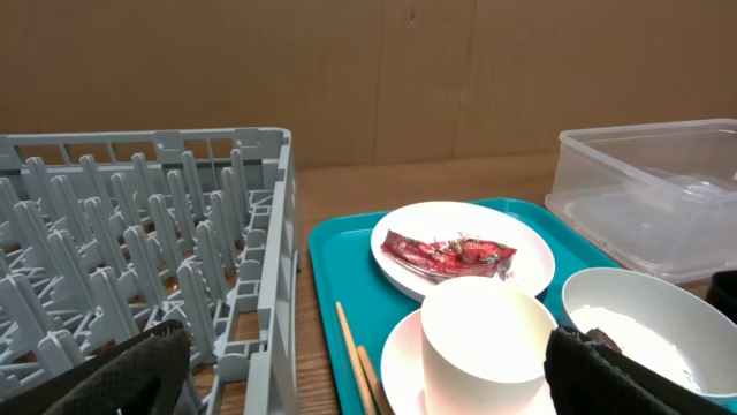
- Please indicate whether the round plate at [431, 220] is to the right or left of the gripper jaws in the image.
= right
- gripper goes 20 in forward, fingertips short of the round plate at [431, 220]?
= nope
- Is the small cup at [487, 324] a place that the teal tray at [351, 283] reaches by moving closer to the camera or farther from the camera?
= closer
